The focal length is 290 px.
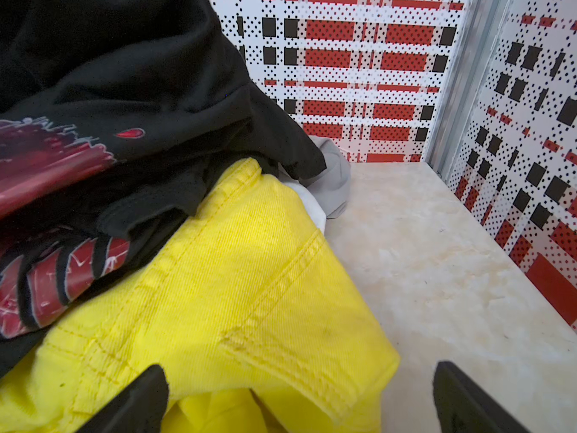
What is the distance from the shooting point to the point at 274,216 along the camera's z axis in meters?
0.157

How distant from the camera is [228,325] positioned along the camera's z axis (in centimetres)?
12.0

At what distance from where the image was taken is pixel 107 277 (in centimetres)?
14.5

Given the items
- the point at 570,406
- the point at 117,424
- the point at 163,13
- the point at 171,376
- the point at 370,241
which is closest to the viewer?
the point at 117,424

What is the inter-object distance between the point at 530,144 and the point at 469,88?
128mm

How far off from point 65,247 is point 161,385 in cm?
8.3

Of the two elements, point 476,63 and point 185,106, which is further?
point 476,63

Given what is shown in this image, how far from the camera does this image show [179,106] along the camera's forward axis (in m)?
0.166

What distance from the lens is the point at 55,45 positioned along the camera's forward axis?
0.154m

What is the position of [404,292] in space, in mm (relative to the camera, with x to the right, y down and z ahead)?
(108, 66, 257)

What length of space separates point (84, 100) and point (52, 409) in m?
0.136

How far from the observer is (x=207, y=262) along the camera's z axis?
0.141 m

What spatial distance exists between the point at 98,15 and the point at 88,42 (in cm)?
1.5

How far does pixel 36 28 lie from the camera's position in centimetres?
14.7

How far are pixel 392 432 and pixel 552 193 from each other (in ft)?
0.965

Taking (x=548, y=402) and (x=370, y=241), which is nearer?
(x=548, y=402)

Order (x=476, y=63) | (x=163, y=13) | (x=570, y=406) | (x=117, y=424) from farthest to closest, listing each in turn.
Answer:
(x=476, y=63) → (x=570, y=406) → (x=163, y=13) → (x=117, y=424)

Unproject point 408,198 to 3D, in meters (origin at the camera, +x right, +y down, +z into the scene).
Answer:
(0.164, -0.023, 0.379)

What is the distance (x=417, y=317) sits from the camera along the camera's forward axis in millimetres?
238

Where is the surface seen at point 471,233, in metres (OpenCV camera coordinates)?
(0.214, 0.018, 0.322)

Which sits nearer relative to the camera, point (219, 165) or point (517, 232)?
point (219, 165)

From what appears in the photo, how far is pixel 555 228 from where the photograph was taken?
294 millimetres

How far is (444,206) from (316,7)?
0.303 metres
